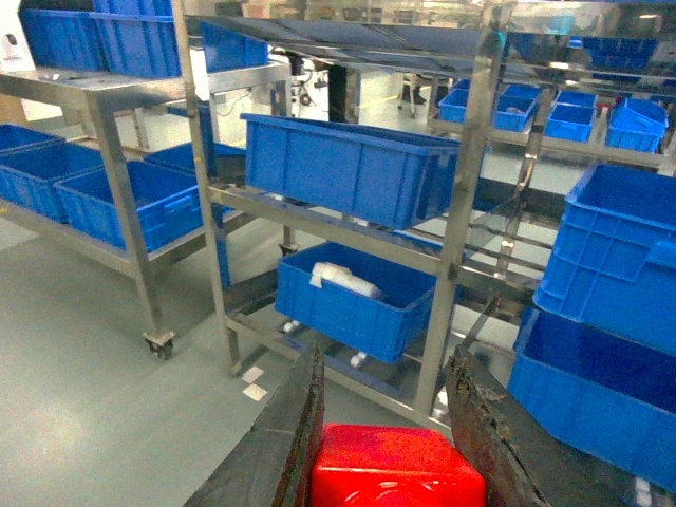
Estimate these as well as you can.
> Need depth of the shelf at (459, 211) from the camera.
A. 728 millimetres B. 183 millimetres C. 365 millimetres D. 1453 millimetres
A
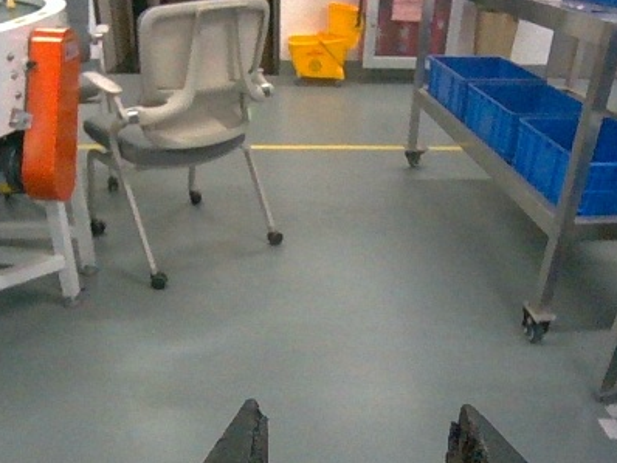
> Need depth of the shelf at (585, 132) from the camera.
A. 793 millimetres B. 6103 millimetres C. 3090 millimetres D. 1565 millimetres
D
